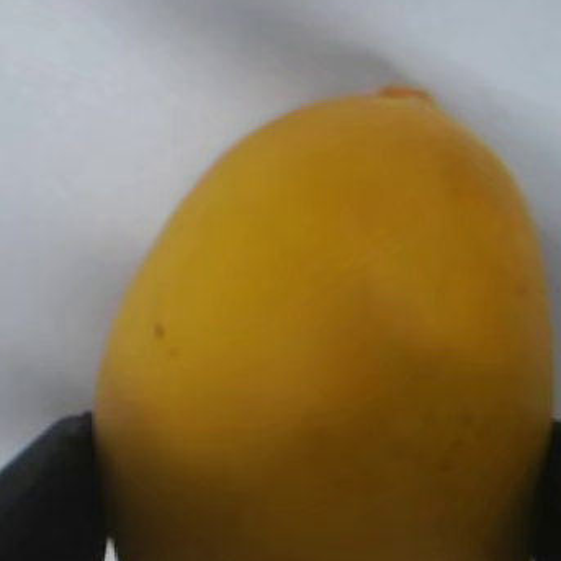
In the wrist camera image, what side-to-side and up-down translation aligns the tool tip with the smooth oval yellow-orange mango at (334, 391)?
Right by 0.2 cm, then up by 2.7 cm.
